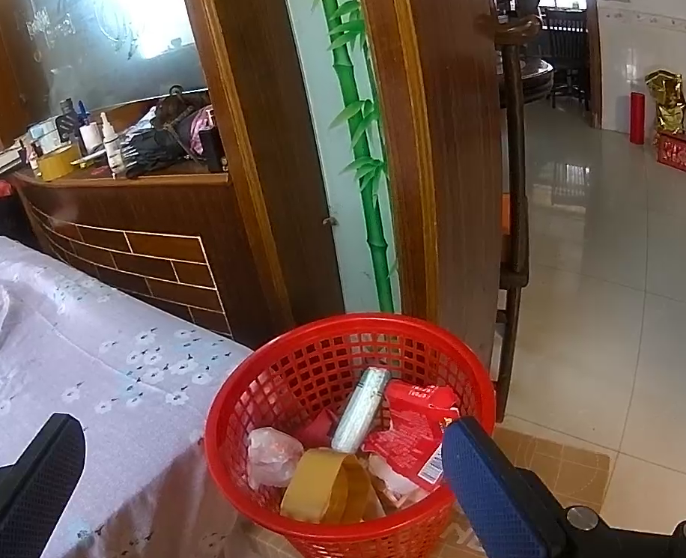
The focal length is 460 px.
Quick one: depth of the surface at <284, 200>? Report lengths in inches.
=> 26.2
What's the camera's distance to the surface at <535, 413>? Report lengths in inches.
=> 48.8
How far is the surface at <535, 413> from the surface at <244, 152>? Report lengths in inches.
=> 43.8
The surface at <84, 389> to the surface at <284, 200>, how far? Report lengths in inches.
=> 15.3
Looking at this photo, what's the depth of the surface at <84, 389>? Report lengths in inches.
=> 16.1
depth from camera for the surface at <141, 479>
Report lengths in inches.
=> 12.6
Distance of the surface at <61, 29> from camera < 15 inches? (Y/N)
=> N
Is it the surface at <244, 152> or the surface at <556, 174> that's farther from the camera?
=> surface at <556, 174>
